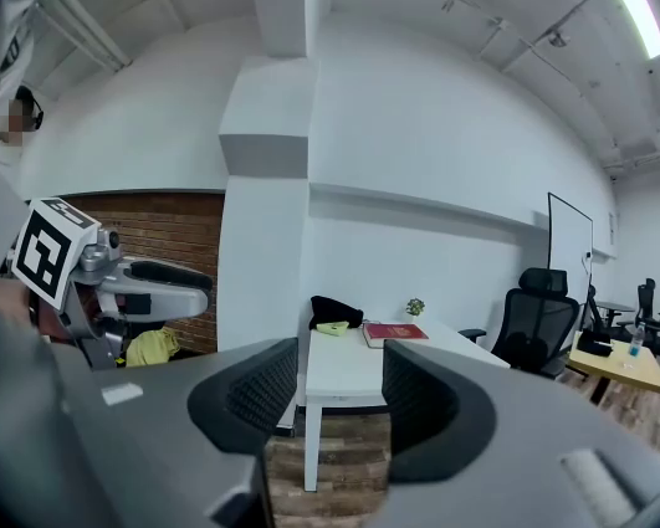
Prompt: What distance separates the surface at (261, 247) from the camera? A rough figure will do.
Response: The surface at (261, 247) is at a depth of 33 in.

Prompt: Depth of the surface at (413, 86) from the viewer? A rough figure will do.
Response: The distance from the camera to the surface at (413, 86) is 32 in.

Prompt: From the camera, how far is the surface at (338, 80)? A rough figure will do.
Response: The distance from the camera to the surface at (338, 80) is 31 in.

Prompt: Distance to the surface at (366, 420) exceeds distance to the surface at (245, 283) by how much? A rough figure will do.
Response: Measured from the camera, the surface at (366, 420) sits behind the surface at (245, 283) by 9 in.

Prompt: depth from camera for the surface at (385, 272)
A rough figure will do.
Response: The distance between the lens and the surface at (385, 272) is 42 in.

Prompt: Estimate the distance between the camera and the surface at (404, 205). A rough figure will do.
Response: From the lens, the surface at (404, 205) is about 40 in away.

